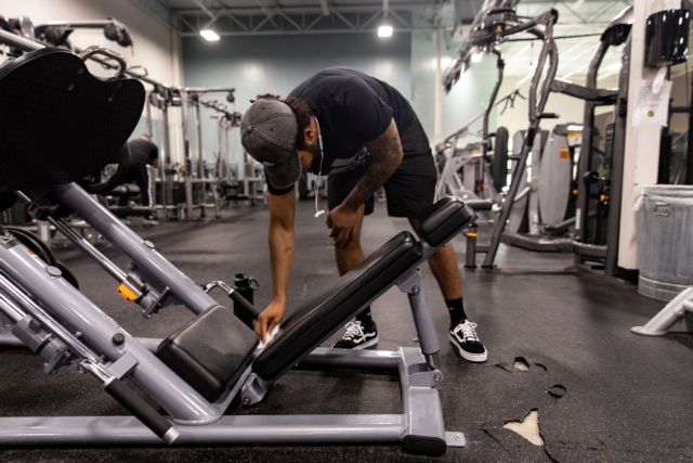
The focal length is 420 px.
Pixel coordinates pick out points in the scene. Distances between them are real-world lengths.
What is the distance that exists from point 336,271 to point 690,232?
6.59 ft

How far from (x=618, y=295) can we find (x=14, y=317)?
2.67 meters

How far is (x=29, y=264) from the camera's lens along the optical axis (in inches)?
38.1

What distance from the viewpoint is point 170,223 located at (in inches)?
235

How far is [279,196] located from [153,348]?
66cm

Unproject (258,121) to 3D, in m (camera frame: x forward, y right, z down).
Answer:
(1.08, -0.23, -0.28)

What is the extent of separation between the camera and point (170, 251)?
12.5 feet

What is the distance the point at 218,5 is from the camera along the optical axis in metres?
9.66

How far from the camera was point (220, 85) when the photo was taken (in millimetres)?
10859

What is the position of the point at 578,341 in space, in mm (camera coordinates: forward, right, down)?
(1709, 950, 447)

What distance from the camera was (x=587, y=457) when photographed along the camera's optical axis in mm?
977

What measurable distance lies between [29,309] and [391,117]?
106cm

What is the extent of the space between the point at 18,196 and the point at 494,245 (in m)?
2.68

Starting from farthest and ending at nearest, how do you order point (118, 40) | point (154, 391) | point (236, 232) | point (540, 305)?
point (236, 232)
point (118, 40)
point (540, 305)
point (154, 391)

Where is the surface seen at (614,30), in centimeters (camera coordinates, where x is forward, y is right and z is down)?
(277, 177, -133)

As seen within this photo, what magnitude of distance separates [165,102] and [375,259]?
18.3ft

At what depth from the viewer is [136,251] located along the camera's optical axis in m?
1.35

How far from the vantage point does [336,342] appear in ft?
5.37

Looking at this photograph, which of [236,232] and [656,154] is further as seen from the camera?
[236,232]

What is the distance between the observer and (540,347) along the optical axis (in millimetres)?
1643

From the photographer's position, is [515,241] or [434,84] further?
[434,84]

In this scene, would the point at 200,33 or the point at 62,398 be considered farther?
the point at 200,33

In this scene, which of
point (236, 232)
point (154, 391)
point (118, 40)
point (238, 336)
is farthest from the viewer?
point (236, 232)
